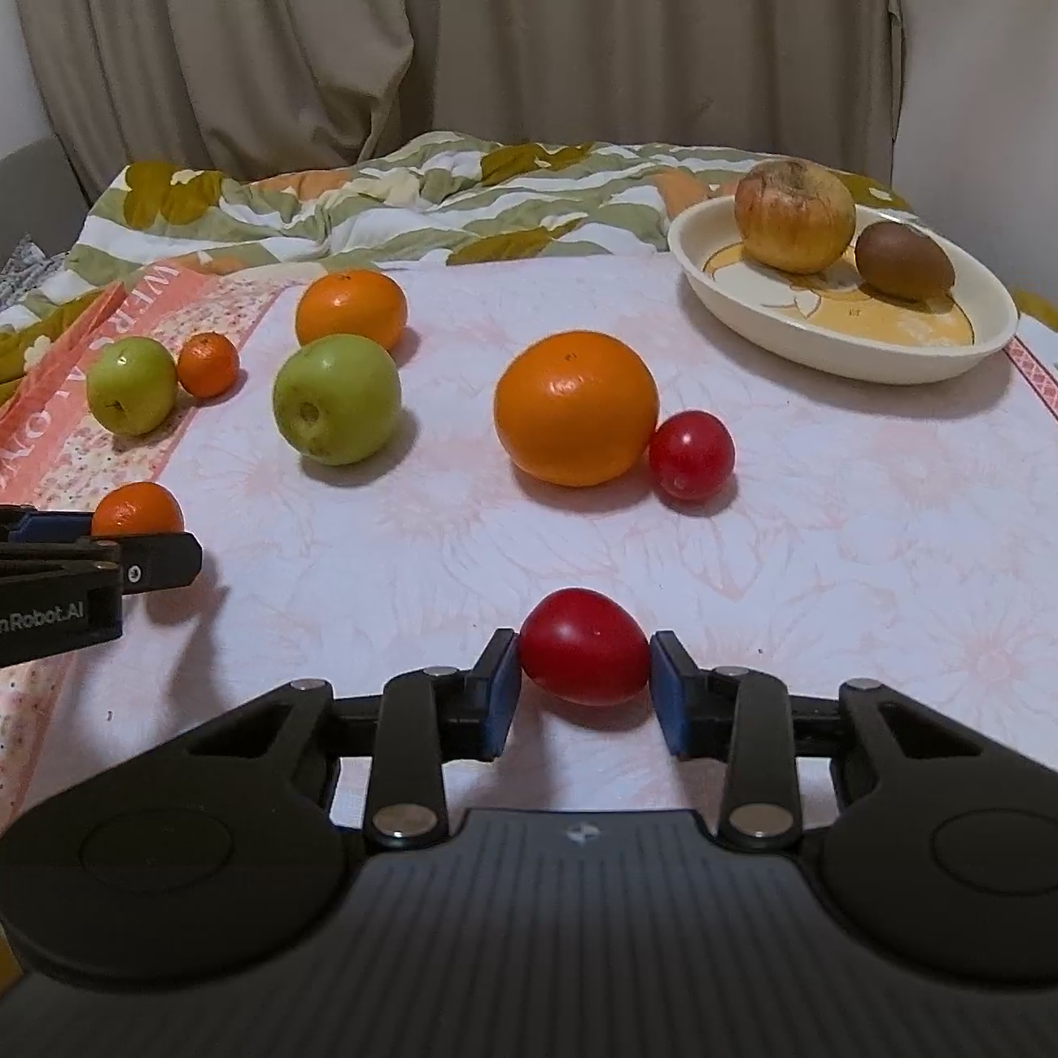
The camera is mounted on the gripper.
To reach the apple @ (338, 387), the cream plate @ (841, 313) would have to move horizontally in the image, toward the left.
Carrying the apple to the brown kiwi means a horizontal move to the right in the frame.
Pushing the small orange @ (579, 398) to the brown kiwi moves it, in depth from the camera, farther
In this photo, the way the small orange @ (579, 398) must go, left or right, to reach the apple is left.
toward the small orange @ (579, 398), the camera-relative depth direction for the cream plate @ (841, 313): closer
